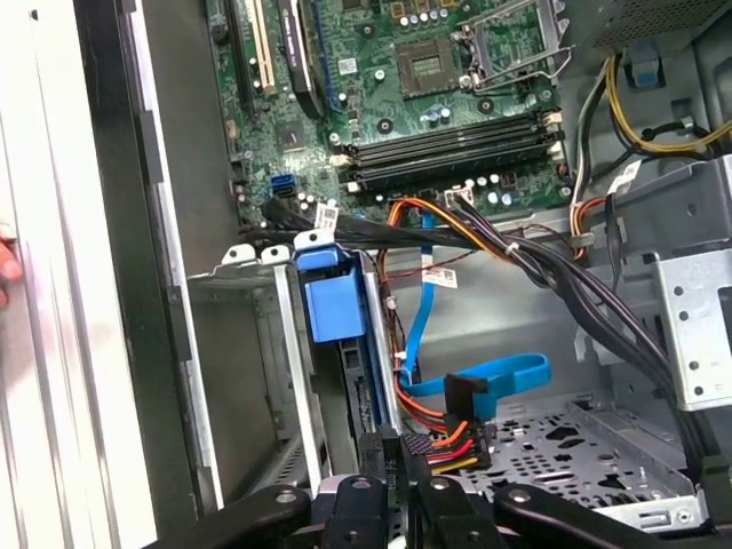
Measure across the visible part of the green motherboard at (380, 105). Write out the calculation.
Real size ≈ 25.2 cm
Edges: (223, 114), (558, 96)
Size in the image = √((558 − 223)² + (114 − 96)²) = 335 px
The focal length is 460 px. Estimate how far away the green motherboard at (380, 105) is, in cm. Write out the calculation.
Distance from the camera = focal length × real size ÷ size in the image = 460 × 25.2 ÷ 335 = 34.6 cm
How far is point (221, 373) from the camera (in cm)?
26.3
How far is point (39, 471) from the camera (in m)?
0.37
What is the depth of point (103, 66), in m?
0.19
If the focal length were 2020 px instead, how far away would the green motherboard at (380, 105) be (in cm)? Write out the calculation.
Distance from the camera = focal length × real size ÷ size in the image = 2020 × 25.2 ÷ 335 = 152.0 cm
